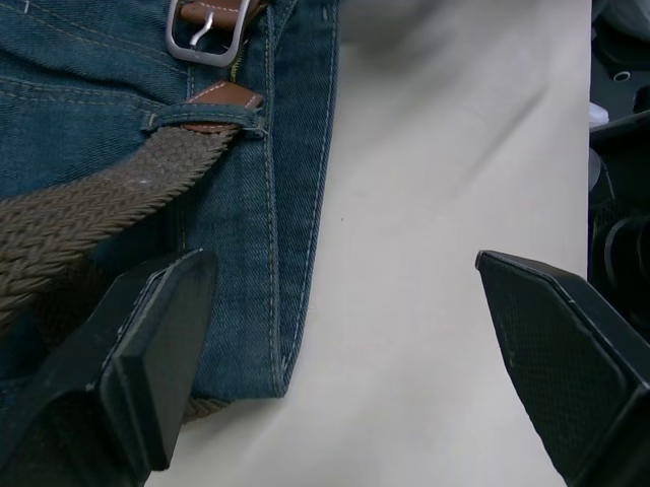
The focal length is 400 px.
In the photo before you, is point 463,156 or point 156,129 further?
point 463,156

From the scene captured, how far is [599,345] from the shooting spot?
0.061 meters

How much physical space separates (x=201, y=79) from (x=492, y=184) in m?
0.164

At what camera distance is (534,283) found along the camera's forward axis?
0.252 ft

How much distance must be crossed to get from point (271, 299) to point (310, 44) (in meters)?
0.127

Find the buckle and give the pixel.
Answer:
(207,37)

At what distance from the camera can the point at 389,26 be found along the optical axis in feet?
0.786

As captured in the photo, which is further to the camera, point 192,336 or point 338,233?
point 338,233

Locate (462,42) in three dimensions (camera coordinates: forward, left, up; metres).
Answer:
(0.253, -0.090, 0.126)

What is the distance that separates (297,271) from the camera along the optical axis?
16.2cm

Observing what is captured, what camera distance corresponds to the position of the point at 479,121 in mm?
239

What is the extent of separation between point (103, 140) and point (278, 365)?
0.353ft

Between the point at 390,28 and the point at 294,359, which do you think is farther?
the point at 390,28

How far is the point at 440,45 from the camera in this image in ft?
0.810

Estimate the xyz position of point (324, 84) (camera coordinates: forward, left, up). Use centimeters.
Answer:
(18.9, -0.1, 7.4)

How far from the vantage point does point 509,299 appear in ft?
0.284

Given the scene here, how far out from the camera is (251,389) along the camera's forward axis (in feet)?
0.448

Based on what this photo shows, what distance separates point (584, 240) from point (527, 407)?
0.195m
